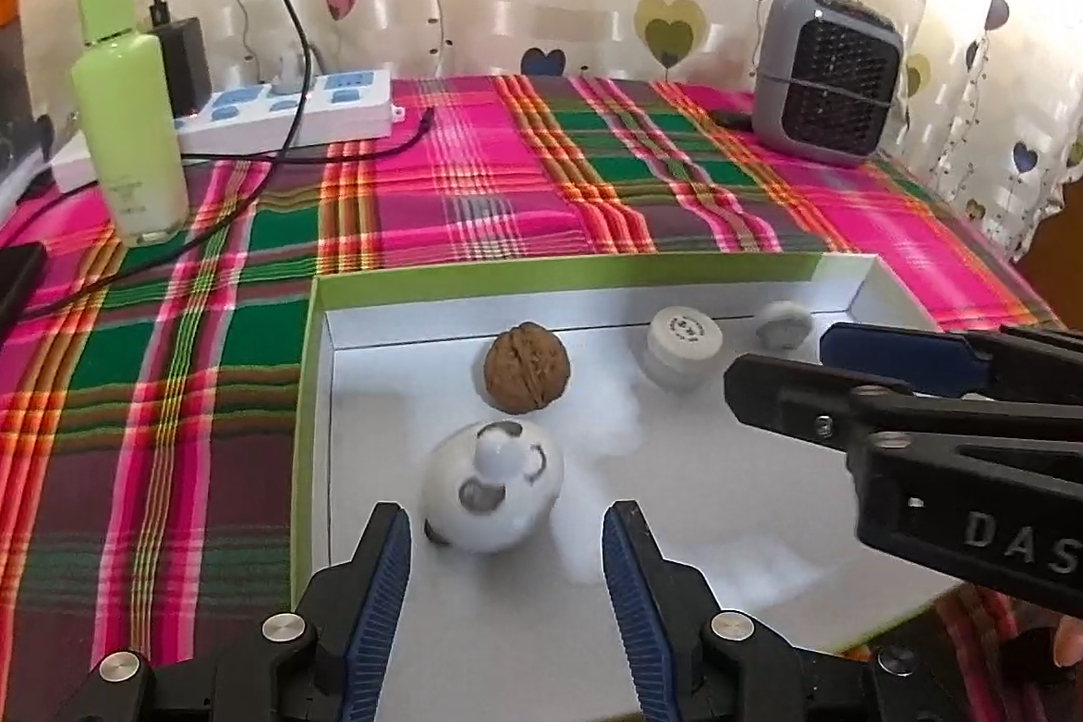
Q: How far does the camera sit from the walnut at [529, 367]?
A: 17.7 centimeters
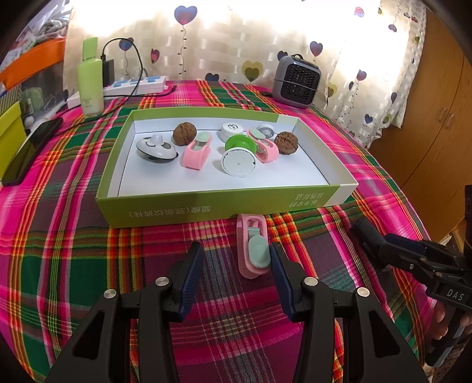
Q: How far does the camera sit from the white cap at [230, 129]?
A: 20.8 centimeters
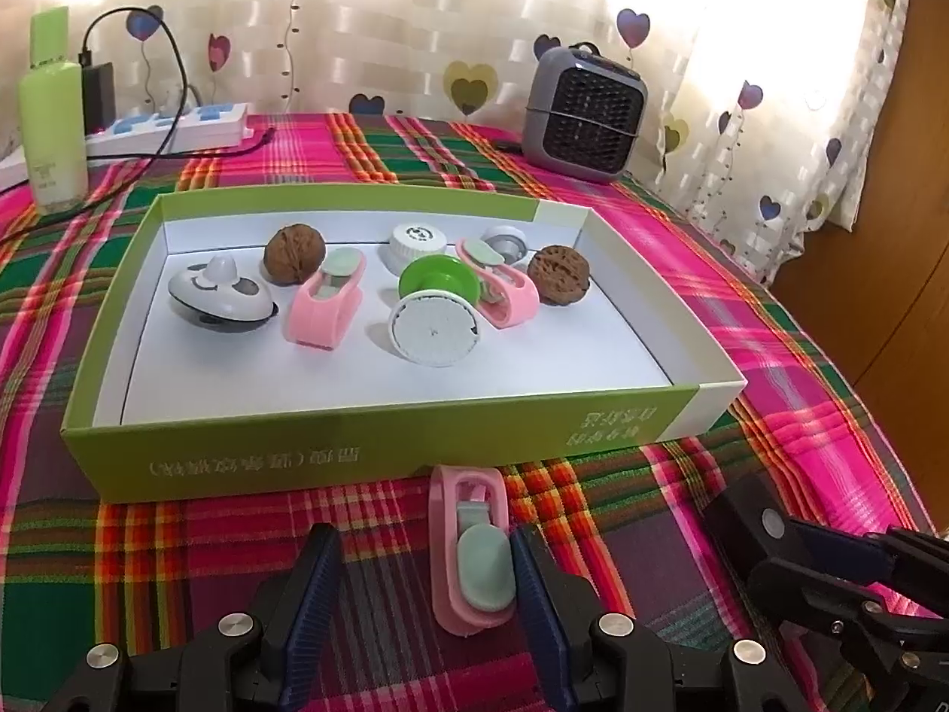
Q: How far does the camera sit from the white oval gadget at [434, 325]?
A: 16.3 centimeters
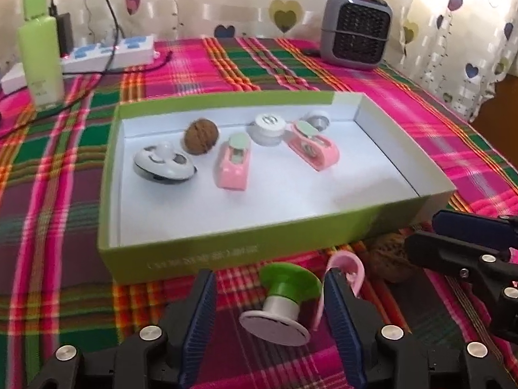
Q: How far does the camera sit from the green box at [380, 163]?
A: 25.8 centimeters
